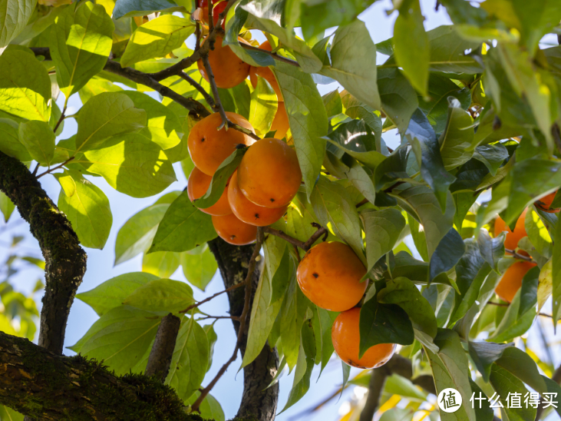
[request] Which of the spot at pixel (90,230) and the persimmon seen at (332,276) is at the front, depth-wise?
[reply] persimmon seen at (332,276)
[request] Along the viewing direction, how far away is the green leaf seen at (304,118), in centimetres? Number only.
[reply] 59.7
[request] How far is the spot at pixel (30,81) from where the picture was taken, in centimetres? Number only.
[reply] 81.2
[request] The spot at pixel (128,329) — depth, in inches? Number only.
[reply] 34.2
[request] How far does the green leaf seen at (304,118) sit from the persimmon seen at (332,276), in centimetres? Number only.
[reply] 16.5
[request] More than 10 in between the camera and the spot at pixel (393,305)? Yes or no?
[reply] yes
